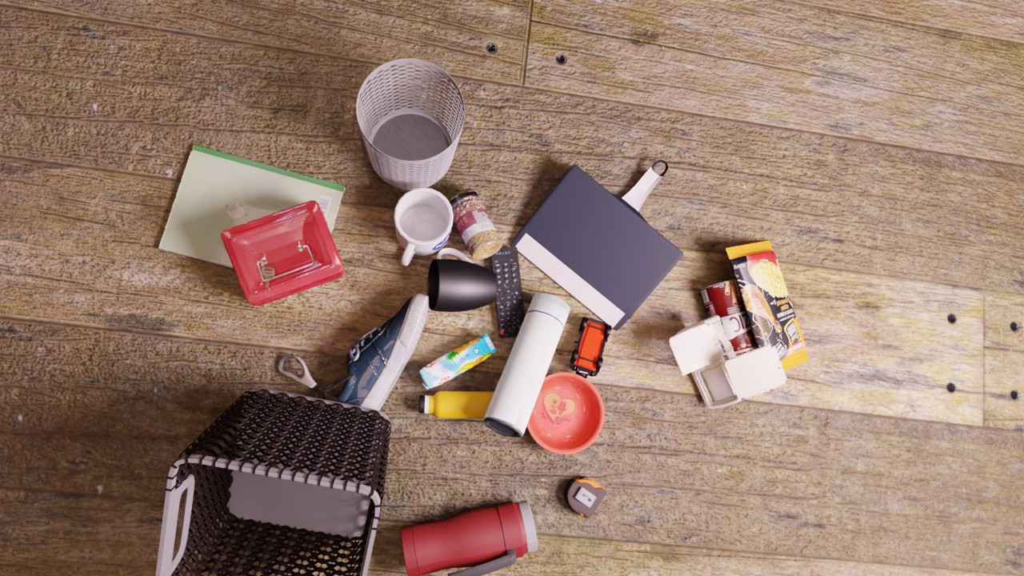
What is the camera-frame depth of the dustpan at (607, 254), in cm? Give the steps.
Edge pixels: (664, 162), (562, 288)
True size across the line of sight ≈ 27.7 cm
Size in the image = √((664 - 562)² + (288 - 162)²) = 162 px
Focal length ≈ 730 px
Distance from the camera = focal length × true size / size in the image = 730 × 27.7 / 162 = 124.8 cm
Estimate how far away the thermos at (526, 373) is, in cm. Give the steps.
Edge pixels: (553, 295), (500, 434)
True size across the line of sight ≈ 23.5 cm
Size in the image = √((553 - 500)² + (434 - 295)²) = 149 px
Distance from the camera = focal length × true size / size in the image = 730 × 23.5 / 149 = 115.1 cm
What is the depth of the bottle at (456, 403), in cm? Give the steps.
Edge pixels: (419, 404), (488, 405)
True size across the line of sight ≈ 11.1 cm
Size in the image = √((488 - 419)² + (405 - 404)²) = 69 px
Distance from the camera = focal length × true size / size in the image = 730 × 11.1 / 69 = 117.4 cm
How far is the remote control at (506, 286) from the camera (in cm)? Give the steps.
Edge pixels: (502, 246), (513, 337)
True size across the line of sight ≈ 15.2 cm
Size in the image = √((513 - 502)² + (337 - 246)²) = 92 px
Distance from the camera = focal length × true size / size in the image = 730 × 15.2 / 92 = 120.6 cm
